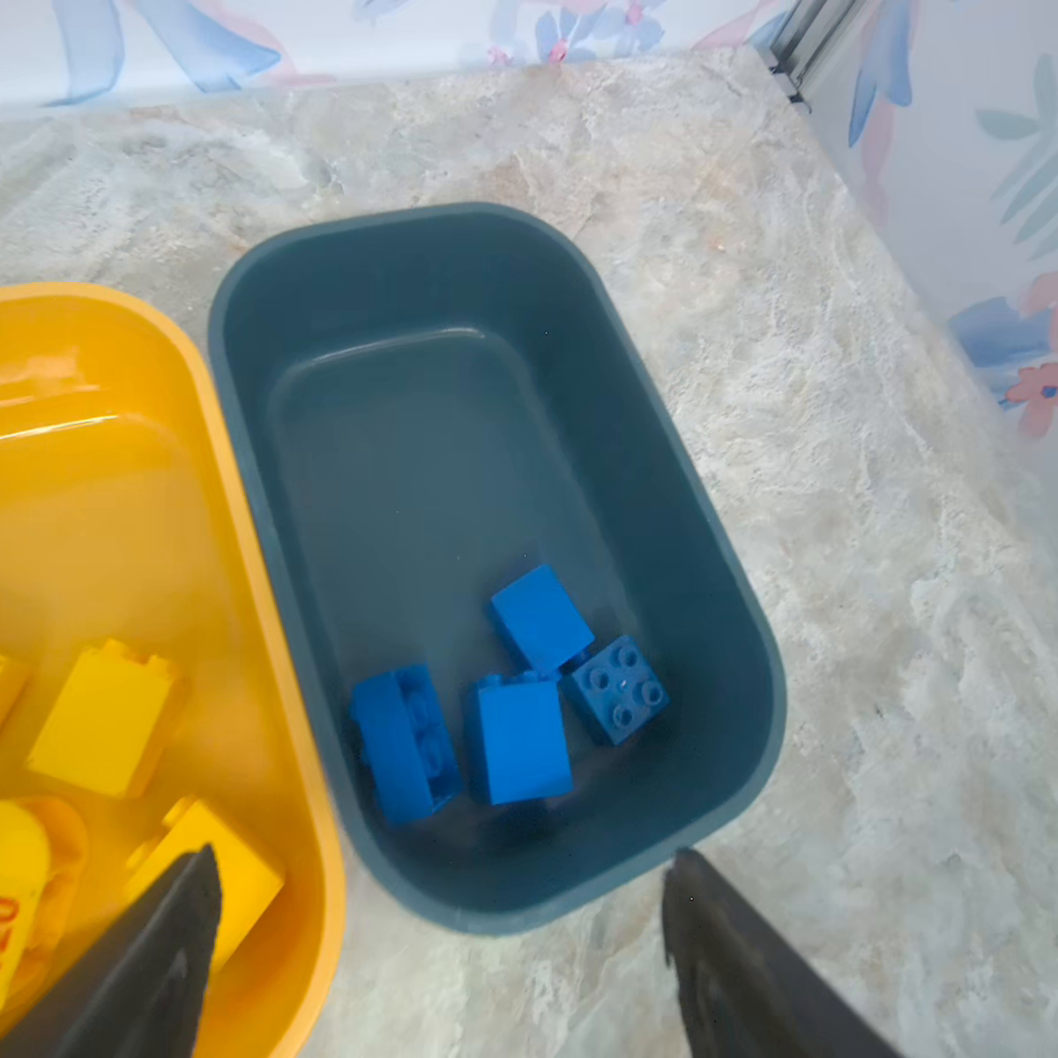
[INFO] camera-nearest of the dark teal container and the blue lego at [397, 707]: The blue lego.
[INFO] est. length of the dark teal container: 244 mm.
